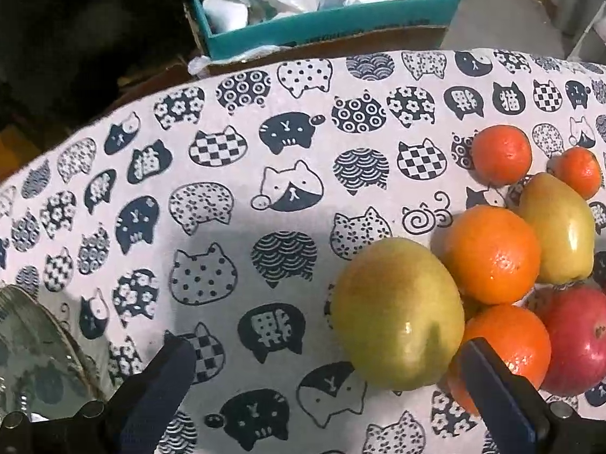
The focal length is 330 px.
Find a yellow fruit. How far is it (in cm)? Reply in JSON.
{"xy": [398, 320], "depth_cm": 14.0}
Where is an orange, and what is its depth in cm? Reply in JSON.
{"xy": [490, 254], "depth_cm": 16.7}
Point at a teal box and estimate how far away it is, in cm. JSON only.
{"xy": [314, 27], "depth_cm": 32.1}
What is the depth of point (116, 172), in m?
0.20
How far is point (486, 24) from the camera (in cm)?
86.0
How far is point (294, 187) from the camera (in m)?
0.22
